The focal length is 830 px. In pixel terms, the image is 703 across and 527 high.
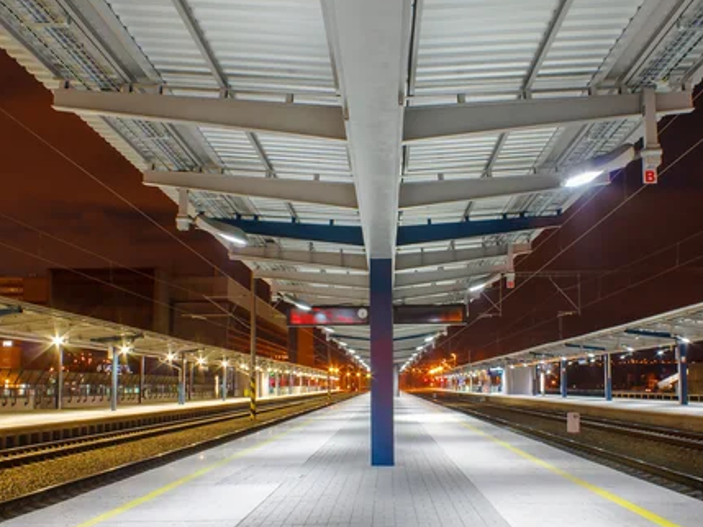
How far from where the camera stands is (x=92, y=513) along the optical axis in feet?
32.0

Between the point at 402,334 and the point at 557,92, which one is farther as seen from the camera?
the point at 402,334

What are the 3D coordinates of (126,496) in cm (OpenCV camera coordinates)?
(-300, 313, 1121)

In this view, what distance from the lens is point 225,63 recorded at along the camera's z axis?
27.0 ft

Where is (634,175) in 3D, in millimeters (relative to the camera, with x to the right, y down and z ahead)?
(6854, -2121, 19873)

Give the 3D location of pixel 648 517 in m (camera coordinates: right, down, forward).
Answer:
(3.28, 2.82, 9.02)

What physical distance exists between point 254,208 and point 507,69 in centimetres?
725

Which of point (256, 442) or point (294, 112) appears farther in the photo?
point (256, 442)

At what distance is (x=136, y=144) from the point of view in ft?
35.5

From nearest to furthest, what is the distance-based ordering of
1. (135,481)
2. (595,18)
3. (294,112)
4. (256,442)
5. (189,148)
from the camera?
(595,18)
(294,112)
(189,148)
(135,481)
(256,442)

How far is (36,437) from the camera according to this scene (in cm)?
2433

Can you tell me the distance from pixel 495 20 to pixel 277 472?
9219mm

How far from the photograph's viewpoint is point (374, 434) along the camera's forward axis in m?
14.9

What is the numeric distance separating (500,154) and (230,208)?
17.4 feet

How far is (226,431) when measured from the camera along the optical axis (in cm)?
2849

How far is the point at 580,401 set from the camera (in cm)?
5674

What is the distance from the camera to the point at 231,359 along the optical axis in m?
60.7

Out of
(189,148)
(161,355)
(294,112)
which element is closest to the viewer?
(294,112)

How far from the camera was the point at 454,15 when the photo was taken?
7.15m

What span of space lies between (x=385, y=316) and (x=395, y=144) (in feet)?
24.2

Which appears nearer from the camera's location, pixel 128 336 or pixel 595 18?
pixel 595 18

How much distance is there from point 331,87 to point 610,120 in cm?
313

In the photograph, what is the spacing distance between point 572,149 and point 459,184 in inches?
70.7
